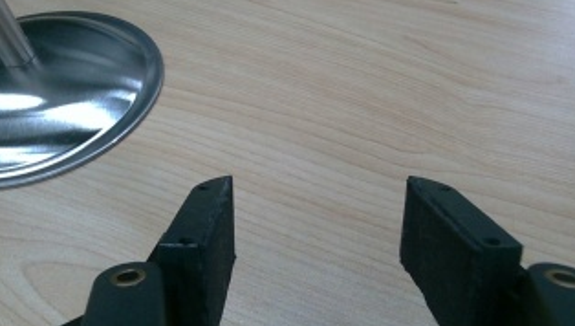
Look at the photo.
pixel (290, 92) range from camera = 22.9 cm
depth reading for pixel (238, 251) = 16.7 cm
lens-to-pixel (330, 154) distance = 20.1 cm
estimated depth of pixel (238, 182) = 19.0 cm
